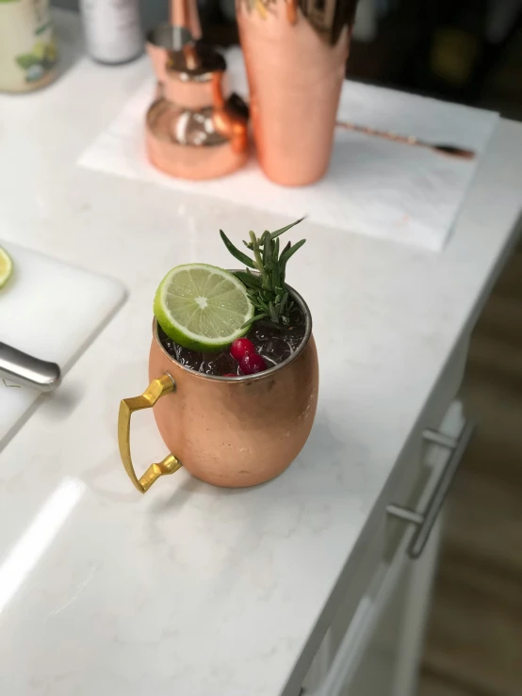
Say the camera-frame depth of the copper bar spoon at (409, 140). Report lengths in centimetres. Close to 108.8 cm.
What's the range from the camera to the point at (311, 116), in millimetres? 985 mm.
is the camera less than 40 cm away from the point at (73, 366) no
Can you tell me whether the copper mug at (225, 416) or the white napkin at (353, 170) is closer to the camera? Pretty sure it's the copper mug.
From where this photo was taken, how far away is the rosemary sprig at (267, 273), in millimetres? Maybe 743 mm.
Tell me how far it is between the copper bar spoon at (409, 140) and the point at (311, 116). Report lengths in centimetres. Roughly 14.0 cm.
